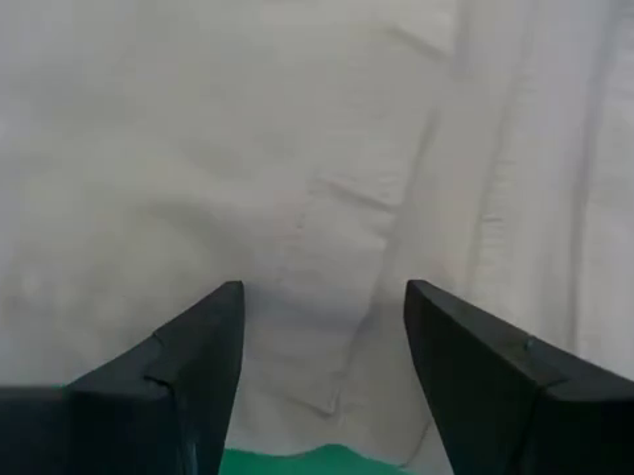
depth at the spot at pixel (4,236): 10.3cm.
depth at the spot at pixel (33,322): 10.2cm.
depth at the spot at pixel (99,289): 10.8cm.
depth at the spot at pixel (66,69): 11.4cm.
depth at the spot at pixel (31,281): 10.2cm.
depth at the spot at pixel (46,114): 11.2cm.
